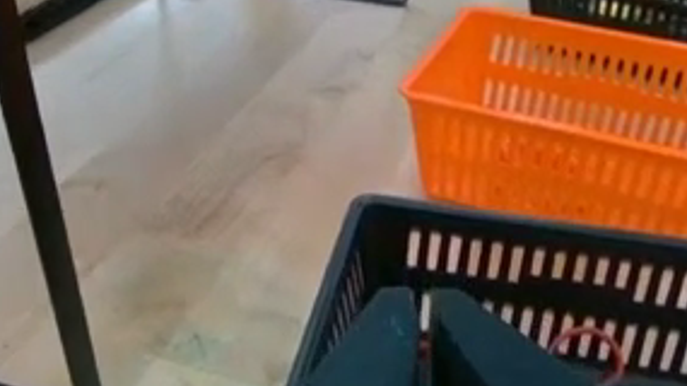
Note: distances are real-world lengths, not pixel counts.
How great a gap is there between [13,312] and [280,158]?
148 millimetres

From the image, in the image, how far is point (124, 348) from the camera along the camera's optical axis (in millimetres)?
282

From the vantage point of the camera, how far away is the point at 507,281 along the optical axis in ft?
0.870

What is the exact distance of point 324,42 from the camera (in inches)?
20.02

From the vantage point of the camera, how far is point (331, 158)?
1.288 ft

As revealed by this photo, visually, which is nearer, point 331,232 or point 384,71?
point 331,232

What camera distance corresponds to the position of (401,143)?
406 millimetres

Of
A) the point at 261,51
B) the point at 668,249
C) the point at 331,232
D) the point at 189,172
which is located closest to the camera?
the point at 668,249

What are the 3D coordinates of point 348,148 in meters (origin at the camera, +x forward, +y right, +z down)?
(0.400, 0.002, -0.023)

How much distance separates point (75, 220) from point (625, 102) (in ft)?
0.890

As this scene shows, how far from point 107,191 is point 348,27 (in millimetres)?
230

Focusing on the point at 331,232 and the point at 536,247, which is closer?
the point at 536,247

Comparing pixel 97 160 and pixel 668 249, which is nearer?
pixel 668 249

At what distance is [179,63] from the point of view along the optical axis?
1.566ft

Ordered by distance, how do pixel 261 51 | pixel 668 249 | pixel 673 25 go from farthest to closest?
1. pixel 261 51
2. pixel 673 25
3. pixel 668 249

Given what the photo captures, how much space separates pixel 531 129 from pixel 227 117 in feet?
0.590

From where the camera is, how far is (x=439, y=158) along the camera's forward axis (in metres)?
0.338

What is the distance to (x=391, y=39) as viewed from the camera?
1.693 feet

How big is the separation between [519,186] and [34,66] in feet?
0.992

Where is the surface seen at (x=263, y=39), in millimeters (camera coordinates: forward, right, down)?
(509, -52, -100)

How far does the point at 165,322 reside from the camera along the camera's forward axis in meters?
0.294

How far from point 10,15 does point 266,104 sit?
267mm

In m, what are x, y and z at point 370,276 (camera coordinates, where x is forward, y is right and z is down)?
(0.264, 0.009, 0.028)
